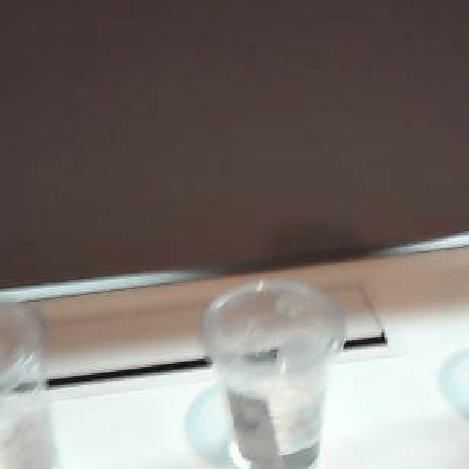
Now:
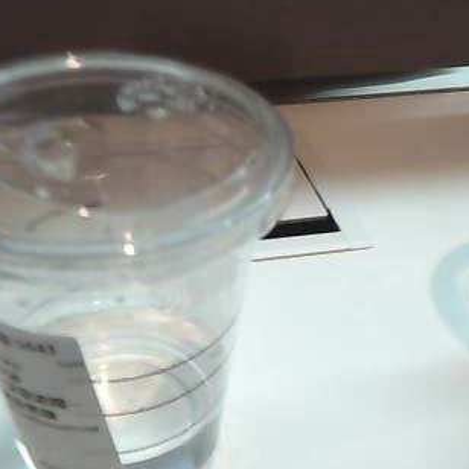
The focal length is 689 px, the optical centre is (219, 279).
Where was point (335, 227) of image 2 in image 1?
[385, 342]
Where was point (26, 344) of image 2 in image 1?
[246, 402]
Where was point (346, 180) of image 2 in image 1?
[394, 310]
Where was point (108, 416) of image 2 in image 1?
[275, 432]
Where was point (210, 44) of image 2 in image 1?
[311, 232]
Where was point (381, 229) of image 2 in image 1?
[412, 342]
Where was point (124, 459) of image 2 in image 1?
[280, 452]
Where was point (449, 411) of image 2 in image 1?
[437, 441]
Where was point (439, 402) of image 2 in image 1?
[432, 437]
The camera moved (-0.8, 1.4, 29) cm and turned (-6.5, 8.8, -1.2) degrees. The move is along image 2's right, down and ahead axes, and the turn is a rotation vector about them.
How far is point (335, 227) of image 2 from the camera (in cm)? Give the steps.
In image 1: (385, 342)
Lens distortion: small
Without the rotation = (385, 342) rotated by (6.5, -8.8, 1.2) degrees = (275, 265)
Shift in x = 275 − 335 = -60 px
Pixels from centre = 275 − 219 = 56 px
Depth = (focal length × move right − pixels from centre × move ahead) / shift = (689 × (-0.8) − 56 × 29) / (-60) = (-551.2 − 1624) / (-60) = -2175.2 / (-60) = 36.3 cm
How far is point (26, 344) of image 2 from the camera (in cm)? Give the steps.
In image 1: (246, 402)
Lens distortion: small
Without the rotation = (246, 402) rotated by (6.5, -8.8, 1.2) degrees = (138, 322)
Shift in x = 138 − 26 = 112 px
Pixels from centre = 138 − 219 = -81 px
Depth = (focal length × move right − pixels from centre × move ahead) / shift = (689 × (-0.8) − (-81) × 29) / 112 = (-551.2 − (-2349)) / 112 = 1797.8 / 112 = 16.1 cm
